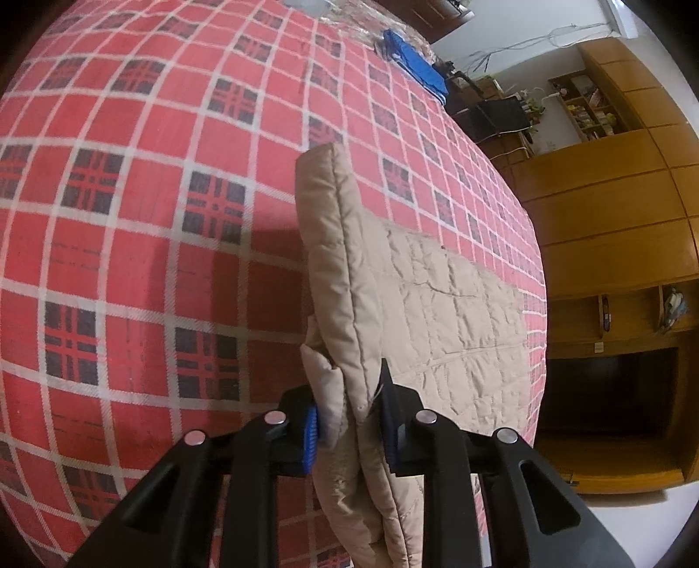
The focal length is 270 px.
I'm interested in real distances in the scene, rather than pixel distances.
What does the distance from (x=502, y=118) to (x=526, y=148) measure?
1.046 feet

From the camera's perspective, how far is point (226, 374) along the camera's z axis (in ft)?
0.490

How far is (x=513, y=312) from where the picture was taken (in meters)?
0.390

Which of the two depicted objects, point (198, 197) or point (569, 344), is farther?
point (569, 344)

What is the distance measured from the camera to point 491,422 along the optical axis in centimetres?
27.8

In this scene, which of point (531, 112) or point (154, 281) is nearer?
point (154, 281)

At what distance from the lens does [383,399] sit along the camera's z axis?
0.089 metres

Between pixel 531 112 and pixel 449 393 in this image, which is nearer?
pixel 449 393

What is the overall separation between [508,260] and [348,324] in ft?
1.773

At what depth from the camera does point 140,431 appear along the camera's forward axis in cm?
10.7

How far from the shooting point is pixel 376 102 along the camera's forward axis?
0.934 feet

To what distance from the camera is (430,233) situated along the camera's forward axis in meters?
0.304

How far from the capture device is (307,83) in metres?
0.214

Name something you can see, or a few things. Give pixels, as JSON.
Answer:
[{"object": "beige quilted garment", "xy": [393, 284]}]

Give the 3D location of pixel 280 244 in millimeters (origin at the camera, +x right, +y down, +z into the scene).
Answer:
(-48, -38, 183)

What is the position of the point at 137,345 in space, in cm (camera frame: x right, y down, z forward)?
(-12.0, 2.7, 11.6)

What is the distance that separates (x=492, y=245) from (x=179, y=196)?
48.2 centimetres

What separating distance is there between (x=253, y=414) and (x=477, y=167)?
0.584 metres
